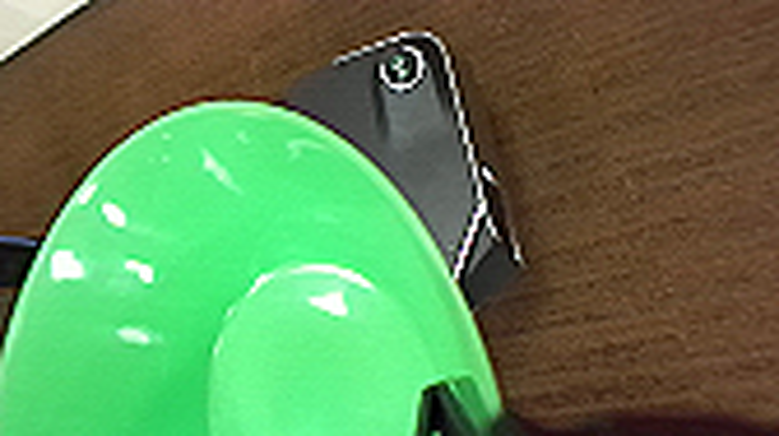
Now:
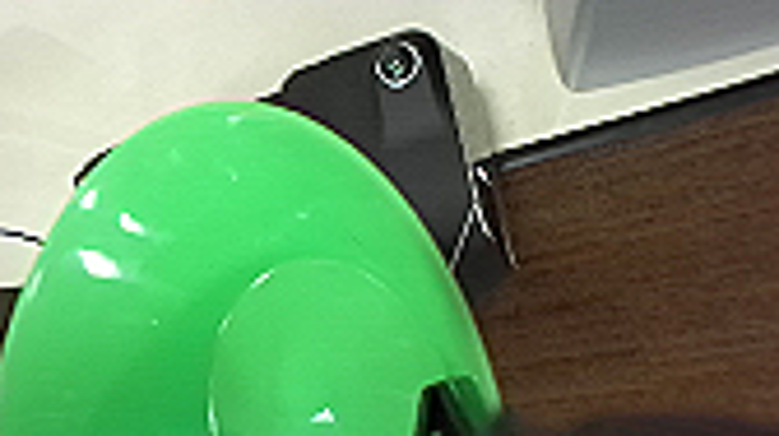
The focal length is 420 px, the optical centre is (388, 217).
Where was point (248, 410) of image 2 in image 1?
out of view
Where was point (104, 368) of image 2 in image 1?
out of view
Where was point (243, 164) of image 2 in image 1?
moved
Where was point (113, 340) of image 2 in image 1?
out of view
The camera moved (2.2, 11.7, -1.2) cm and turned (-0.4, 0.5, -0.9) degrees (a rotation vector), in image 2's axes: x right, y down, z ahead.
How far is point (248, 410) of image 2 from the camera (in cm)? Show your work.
In image 1: out of view, so can't triangulate
Depth: about 18.7 cm
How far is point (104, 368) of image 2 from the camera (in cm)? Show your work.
In image 1: out of view, so can't triangulate
Depth: about 18.1 cm
